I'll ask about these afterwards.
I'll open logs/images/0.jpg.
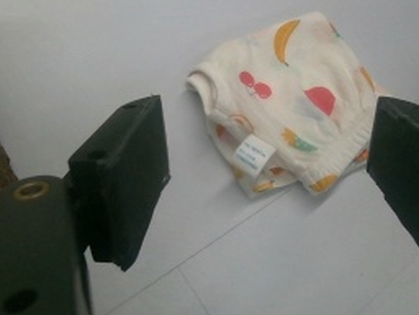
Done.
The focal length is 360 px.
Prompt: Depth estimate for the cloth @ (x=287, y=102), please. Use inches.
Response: 11.0 in

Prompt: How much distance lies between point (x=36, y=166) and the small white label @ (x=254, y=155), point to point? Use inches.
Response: 5.7 in

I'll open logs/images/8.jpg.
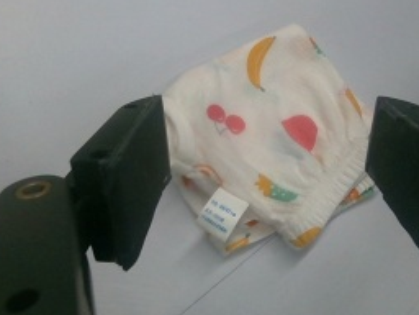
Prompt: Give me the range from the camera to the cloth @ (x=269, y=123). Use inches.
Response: 10.1 in

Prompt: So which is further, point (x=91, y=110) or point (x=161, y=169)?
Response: Point (x=91, y=110)

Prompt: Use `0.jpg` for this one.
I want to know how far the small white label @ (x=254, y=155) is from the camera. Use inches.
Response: 9.0 in

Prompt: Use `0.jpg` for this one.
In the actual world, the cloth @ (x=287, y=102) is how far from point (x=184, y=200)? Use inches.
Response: 4.4 in

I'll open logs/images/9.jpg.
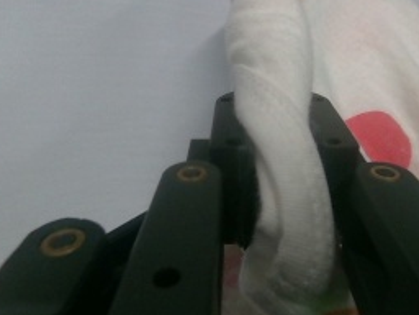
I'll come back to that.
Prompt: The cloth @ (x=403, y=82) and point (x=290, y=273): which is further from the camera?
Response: The cloth @ (x=403, y=82)

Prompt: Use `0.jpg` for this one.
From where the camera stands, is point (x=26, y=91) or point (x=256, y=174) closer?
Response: Point (x=256, y=174)

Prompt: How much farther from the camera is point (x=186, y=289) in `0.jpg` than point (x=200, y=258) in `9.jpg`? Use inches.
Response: 6.4 in

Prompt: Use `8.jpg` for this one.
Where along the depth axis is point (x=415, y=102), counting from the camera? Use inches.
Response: 11.4 in

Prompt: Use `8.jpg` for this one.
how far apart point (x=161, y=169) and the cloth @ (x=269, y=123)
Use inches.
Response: 6.3 in

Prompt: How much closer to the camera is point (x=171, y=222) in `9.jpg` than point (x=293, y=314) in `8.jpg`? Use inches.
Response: 5.7 in

